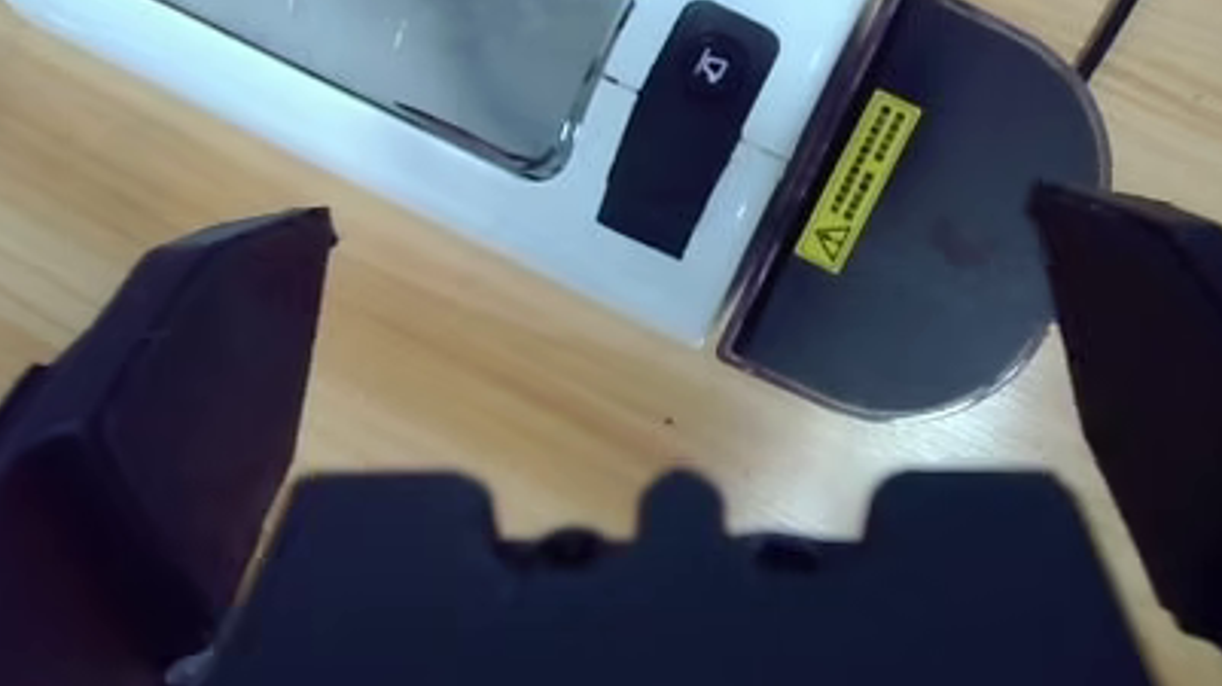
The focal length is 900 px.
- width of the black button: 2.1 cm
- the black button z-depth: 17.2 cm
